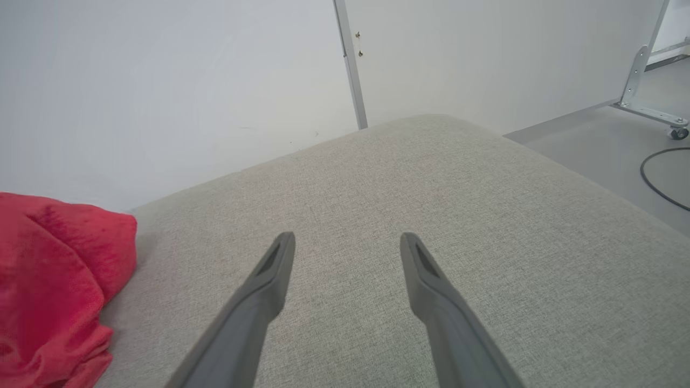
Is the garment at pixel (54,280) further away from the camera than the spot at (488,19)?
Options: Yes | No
No

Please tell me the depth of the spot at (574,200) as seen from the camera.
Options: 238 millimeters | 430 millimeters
238 millimeters

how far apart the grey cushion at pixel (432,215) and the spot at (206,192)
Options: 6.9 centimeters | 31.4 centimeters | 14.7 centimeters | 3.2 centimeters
31.4 centimeters

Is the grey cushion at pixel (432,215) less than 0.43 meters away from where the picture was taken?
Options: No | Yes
Yes

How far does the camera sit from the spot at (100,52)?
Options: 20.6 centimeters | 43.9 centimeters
43.9 centimeters

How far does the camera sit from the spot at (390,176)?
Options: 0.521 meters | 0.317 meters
0.317 meters

